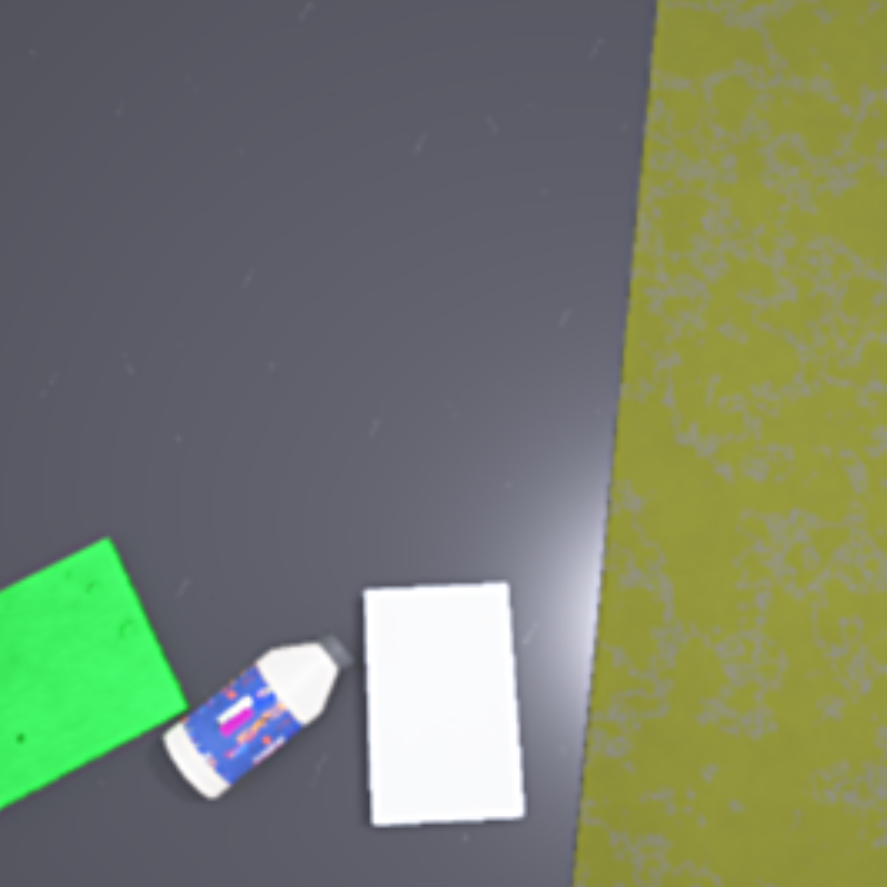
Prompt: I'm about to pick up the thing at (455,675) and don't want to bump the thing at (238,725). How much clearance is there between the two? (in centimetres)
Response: 1.1

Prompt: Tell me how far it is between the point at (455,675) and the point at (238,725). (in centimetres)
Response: 16.2

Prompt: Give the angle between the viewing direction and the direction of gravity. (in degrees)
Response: 19

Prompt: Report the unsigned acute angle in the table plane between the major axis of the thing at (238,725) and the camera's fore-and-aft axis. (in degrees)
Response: 47

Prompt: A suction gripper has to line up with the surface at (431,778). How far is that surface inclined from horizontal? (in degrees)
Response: 0

